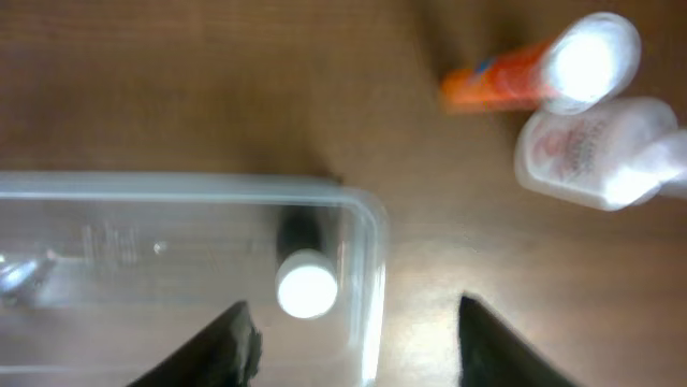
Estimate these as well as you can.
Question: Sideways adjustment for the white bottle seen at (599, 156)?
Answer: 15.9cm to the right

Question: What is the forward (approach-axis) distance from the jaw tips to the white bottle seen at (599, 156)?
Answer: approx. 13.2cm

